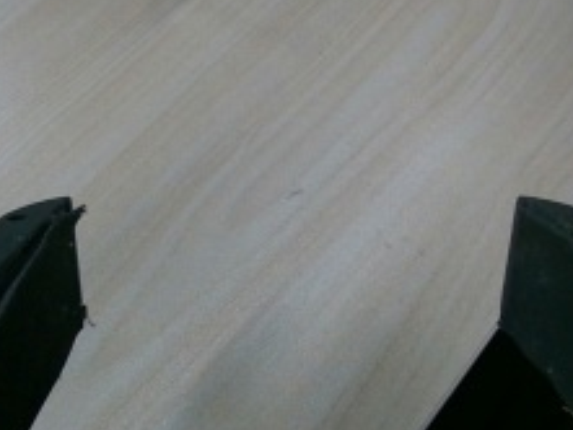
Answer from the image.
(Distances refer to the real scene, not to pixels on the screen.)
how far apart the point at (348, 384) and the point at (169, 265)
About 5.4 cm
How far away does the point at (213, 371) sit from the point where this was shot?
About 13.3 cm
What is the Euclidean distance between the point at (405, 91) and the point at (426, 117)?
About 1.1 cm
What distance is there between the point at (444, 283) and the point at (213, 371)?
About 5.8 cm
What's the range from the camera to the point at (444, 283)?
About 13.5 cm
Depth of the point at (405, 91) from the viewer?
About 16.2 cm
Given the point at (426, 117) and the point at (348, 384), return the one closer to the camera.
The point at (348, 384)
